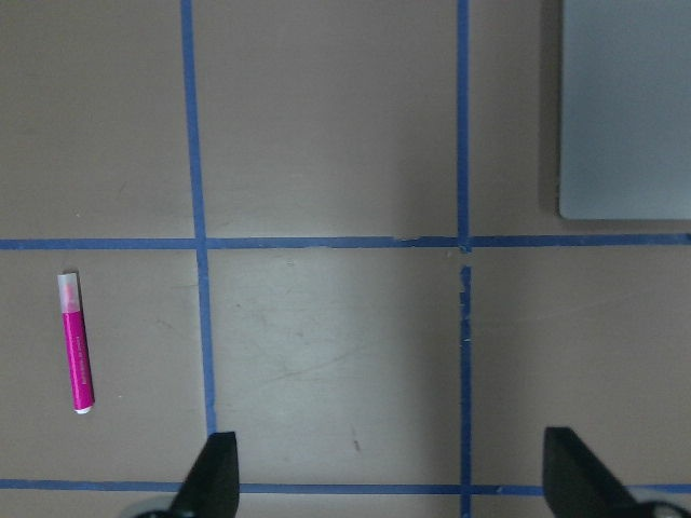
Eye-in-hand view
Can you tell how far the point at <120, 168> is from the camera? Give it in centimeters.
42.4
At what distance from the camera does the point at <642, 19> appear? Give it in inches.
15.5
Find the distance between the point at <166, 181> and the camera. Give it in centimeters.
42.4
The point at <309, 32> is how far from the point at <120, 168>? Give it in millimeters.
195
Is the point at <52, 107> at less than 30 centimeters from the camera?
no
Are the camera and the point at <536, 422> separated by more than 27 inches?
no
